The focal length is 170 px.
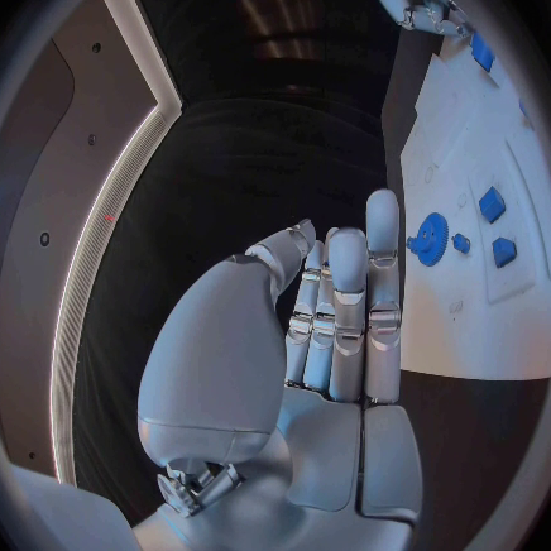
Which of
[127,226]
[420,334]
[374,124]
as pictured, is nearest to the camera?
[420,334]

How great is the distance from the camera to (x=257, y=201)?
79.4 cm

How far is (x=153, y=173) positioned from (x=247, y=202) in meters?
0.92

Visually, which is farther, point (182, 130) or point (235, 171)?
point (182, 130)

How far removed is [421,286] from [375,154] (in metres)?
0.78

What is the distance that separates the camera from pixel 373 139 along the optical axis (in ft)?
2.45

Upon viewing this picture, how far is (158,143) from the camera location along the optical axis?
116.2 centimetres

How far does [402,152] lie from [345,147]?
55.2 cm

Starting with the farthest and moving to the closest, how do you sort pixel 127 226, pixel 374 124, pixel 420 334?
pixel 127 226 > pixel 374 124 > pixel 420 334

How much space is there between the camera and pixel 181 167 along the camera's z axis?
98.4cm

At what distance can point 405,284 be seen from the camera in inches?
10.28

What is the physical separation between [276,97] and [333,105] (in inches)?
15.07

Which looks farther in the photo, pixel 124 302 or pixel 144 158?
pixel 144 158

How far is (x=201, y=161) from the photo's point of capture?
0.95m

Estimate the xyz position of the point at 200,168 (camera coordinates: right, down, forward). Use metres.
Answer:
(-0.460, -0.537, 0.935)

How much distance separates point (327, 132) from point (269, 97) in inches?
19.50

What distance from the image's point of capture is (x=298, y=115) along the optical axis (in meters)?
0.88

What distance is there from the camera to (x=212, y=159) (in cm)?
93.0

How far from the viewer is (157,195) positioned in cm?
96.8

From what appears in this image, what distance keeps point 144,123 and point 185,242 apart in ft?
3.75

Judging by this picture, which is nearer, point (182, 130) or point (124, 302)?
point (124, 302)

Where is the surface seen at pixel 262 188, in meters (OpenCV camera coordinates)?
(-0.063, -0.341, 0.807)

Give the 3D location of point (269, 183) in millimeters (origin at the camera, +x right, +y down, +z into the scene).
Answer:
(-26, -361, 805)
